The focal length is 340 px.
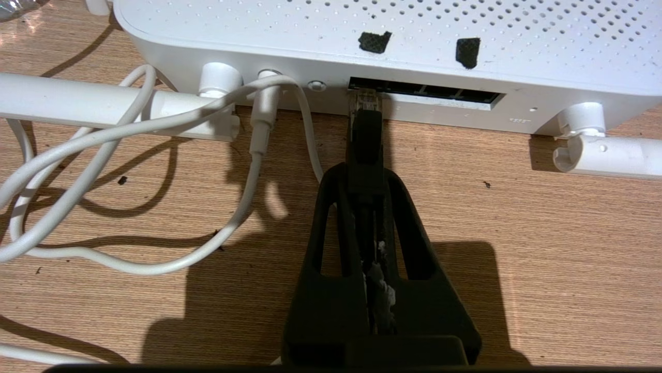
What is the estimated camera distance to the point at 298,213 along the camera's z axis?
12.6 cm

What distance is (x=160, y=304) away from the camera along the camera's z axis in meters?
0.11

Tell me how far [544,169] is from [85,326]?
18.1cm

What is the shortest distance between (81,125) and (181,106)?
0.04 m

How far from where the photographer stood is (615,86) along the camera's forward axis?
0.11 metres

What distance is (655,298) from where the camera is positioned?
0.421ft

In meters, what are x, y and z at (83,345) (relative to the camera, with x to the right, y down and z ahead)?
(-0.081, 0.050, 0.109)

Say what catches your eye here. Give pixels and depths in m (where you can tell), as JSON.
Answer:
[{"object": "ethernet cable", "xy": [366, 134]}, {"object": "router", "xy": [362, 31], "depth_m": 0.107}]

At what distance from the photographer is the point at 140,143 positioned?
0.430ft

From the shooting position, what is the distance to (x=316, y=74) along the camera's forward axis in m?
0.11

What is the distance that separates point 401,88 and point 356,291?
0.08 metres

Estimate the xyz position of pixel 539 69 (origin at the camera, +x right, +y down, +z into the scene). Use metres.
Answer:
(0.068, -0.039, 0.108)

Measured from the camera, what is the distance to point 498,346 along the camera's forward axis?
0.12m

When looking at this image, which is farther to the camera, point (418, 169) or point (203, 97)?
point (418, 169)

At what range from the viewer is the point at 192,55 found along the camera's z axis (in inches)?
4.24

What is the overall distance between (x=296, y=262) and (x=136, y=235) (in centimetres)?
5.8
